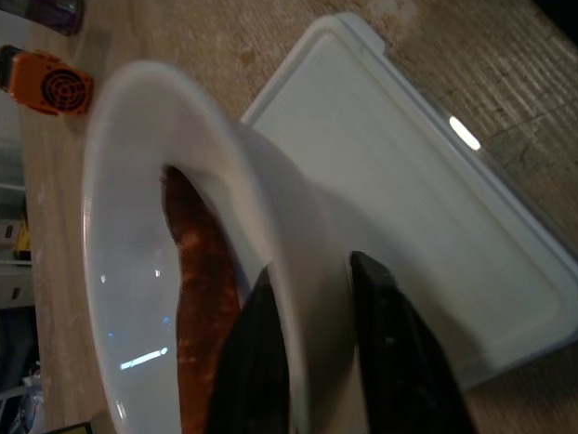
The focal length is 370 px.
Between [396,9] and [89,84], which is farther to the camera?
[89,84]

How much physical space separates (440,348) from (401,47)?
0.13 metres

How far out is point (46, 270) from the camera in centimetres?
48.8

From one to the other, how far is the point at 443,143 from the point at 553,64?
1.60 inches

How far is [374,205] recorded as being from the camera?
0.15 metres

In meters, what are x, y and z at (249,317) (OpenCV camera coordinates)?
(-0.008, 0.020, 0.072)

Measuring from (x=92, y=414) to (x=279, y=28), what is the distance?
383mm

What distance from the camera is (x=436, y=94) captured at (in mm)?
143

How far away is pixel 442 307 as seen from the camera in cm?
12.8

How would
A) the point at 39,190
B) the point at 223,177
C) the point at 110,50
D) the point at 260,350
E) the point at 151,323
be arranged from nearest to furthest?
the point at 260,350, the point at 223,177, the point at 151,323, the point at 110,50, the point at 39,190

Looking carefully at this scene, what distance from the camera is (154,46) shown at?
1.056ft

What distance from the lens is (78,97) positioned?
0.42 m

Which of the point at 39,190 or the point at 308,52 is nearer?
the point at 308,52

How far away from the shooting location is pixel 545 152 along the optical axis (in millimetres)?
117

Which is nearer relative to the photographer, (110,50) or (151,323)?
(151,323)

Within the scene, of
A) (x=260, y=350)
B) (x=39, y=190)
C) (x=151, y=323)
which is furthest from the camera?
(x=39, y=190)

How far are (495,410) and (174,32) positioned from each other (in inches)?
12.72

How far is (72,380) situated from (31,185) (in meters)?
0.35

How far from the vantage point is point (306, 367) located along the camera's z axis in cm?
7.0

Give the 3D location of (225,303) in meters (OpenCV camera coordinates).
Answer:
(-0.026, 0.035, 0.150)

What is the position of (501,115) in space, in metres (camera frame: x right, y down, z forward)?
(0.074, -0.035, 0.127)

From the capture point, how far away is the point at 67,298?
1.401 ft

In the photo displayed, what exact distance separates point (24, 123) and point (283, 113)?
677 mm
